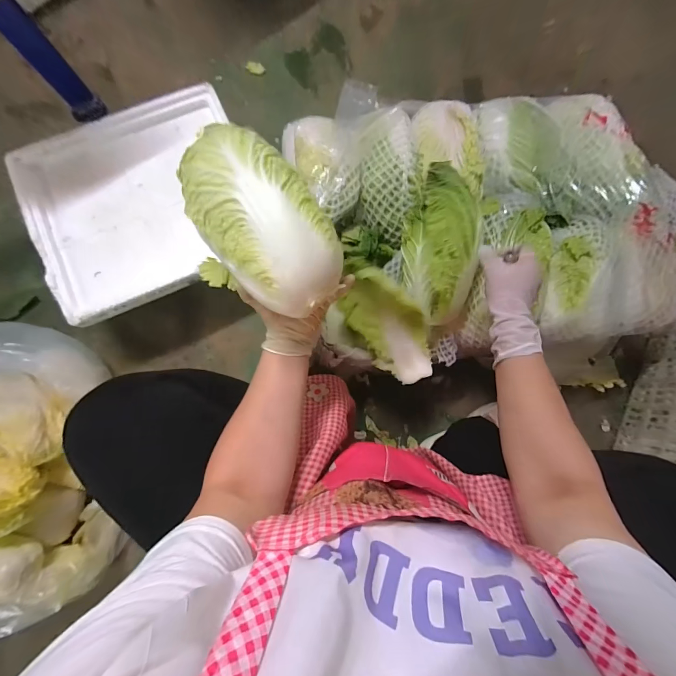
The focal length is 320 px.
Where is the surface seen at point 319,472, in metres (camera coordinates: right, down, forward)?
(-0.024, 0.177, 0.416)

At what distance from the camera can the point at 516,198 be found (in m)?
0.550

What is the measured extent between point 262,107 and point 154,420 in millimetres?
879

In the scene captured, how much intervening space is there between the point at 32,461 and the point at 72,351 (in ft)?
0.835

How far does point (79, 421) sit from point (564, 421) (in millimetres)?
547

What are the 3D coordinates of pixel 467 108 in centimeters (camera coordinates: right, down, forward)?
(25.5, -45.4, 62.4)

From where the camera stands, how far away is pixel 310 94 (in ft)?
2.831

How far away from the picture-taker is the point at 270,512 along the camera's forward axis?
0.330 m

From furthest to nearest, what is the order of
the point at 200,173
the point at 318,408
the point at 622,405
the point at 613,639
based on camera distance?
1. the point at 622,405
2. the point at 318,408
3. the point at 200,173
4. the point at 613,639

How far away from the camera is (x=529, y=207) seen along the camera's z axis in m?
0.534

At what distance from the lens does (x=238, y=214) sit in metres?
0.316

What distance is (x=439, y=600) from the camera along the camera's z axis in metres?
0.218

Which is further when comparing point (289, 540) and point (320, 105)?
point (320, 105)

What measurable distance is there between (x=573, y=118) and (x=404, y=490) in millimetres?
734

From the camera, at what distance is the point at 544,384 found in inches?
14.82

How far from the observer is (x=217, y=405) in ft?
1.475

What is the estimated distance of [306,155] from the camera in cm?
57.0

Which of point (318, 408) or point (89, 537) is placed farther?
point (89, 537)

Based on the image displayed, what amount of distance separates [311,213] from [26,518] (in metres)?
0.738

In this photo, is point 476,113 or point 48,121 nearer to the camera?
point 476,113

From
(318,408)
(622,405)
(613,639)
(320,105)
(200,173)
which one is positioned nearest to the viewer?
(613,639)

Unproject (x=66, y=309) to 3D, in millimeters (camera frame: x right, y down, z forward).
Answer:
(-546, -57, 636)

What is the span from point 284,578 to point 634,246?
2.422 ft
